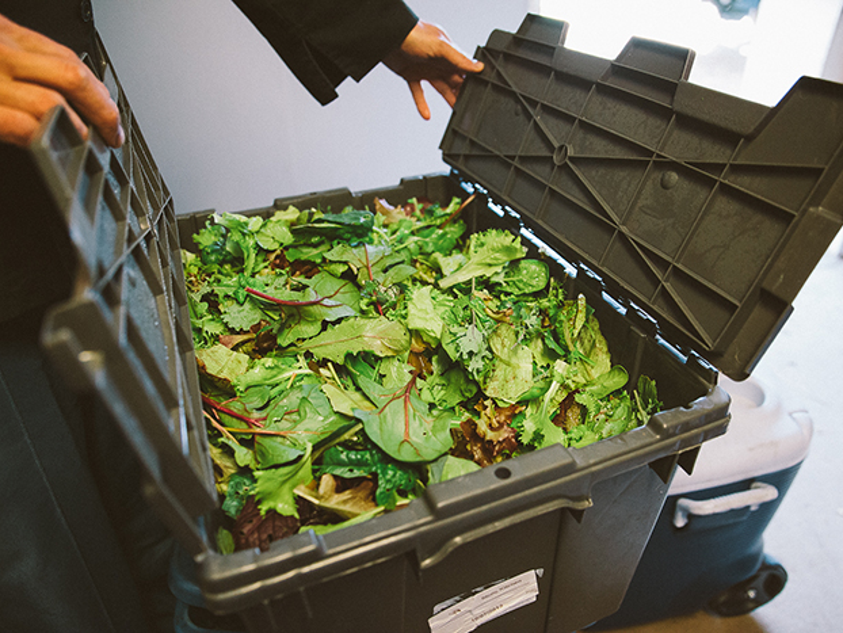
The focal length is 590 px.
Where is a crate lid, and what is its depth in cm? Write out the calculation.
Position in the image: (128, 309)
Opposite edges: (107, 65), (193, 553)
Apparent size = √((193 − 107)² + (553 − 65)²) = 496 px
Physical size ≈ 42.0 cm
Depth = focal length × physical size ÷ apparent size = 590 × 42.0 ÷ 496 = 50.0 cm
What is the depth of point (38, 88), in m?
0.520
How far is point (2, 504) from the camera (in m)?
0.716
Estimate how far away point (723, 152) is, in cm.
70.0
